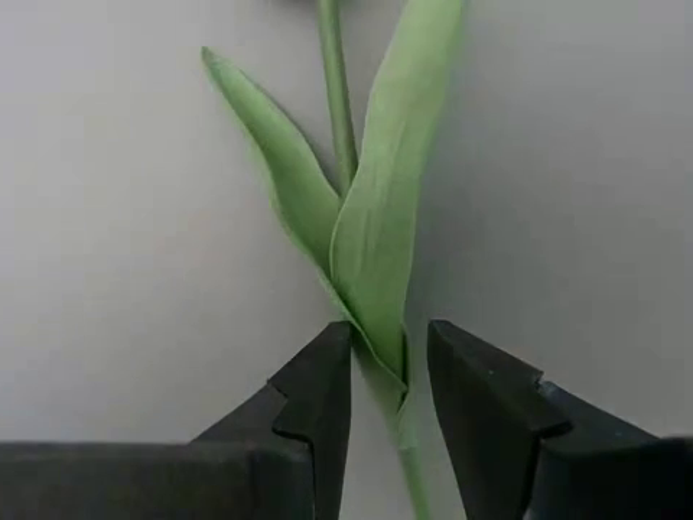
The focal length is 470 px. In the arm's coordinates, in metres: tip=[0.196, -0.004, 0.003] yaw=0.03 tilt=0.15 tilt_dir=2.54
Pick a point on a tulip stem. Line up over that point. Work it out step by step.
Tulip stem: at (384, 389)
Spot straight below the gripper: (385, 336)
Gap right in the picture ~ -0.001 m
Gap up in the picture ~ -0.019 m
Picture right, in the arm's axes = (cos(yaw), sin(yaw)) = (cos(0.03), sin(0.03)) = (1.000, 0.030)
Picture up, in the arm's axes = (-sin(yaw), cos(yaw)) = (-0.030, 1.000)
Move = gap right * picture right + gap up * picture up = -0.001 * (1.000, 0.030) + (-0.019) * (-0.030, 1.000) = (0.000, -0.019) m
Target = tip + move = (0.196, -0.004) + (0.000, -0.019) = (0.196, -0.023) m
Distance to move = sqrt(0.000**2 + (-0.019)**2) = 0.019 m
Lined up before the move (within 0.02 m)? 0.019 < 0.02, so yes
